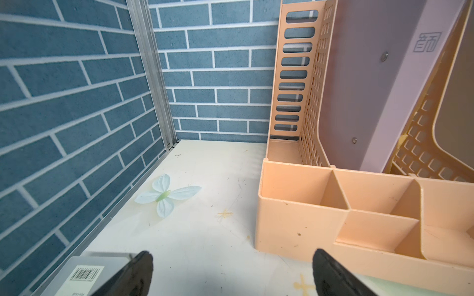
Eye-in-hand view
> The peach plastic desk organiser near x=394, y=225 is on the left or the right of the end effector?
Right.
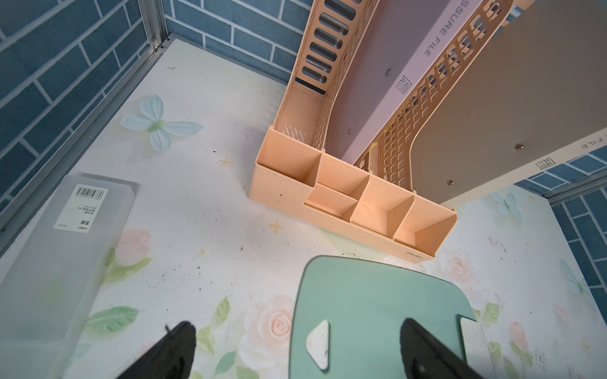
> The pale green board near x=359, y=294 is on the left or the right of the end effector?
Right.
